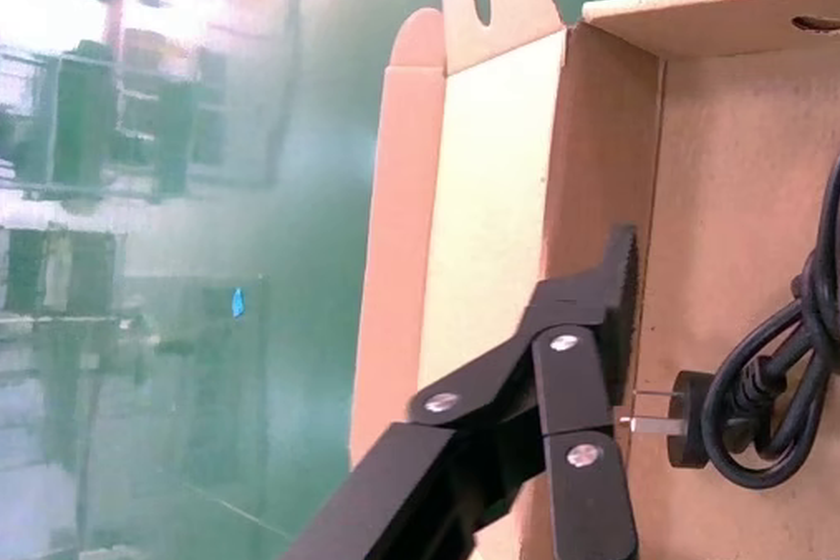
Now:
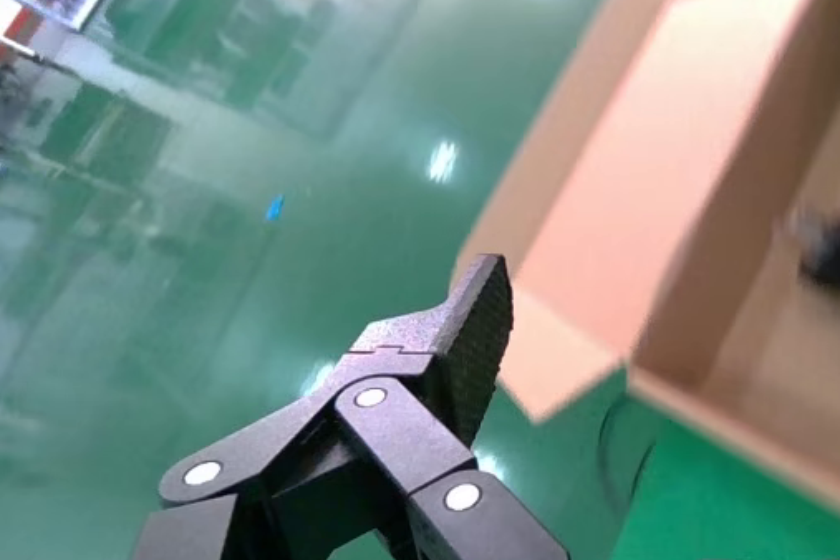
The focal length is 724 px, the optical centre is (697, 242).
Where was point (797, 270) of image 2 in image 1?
[662, 408]
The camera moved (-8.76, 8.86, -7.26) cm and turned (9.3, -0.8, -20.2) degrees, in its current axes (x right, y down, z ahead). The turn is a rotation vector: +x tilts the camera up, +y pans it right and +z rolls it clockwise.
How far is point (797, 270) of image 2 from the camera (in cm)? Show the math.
In image 1: (662, 408)
Lens distortion: small
Corrected for the turn = (662, 408) rotated by (-9.3, 0.8, 20.2) degrees = (591, 513)
Shift in y = 513 - 270 = 243 px
Pixels from centre = 513 - 242 = 271 px
Depth = (focal length · move down - pixels from centre · move ahead) / shift = (724 · 8.86 - 271 · (-7.26)) / 243 = (6414.64 - (-1967.46)) / 243 = 8382.1 / 243 = 34.5 cm
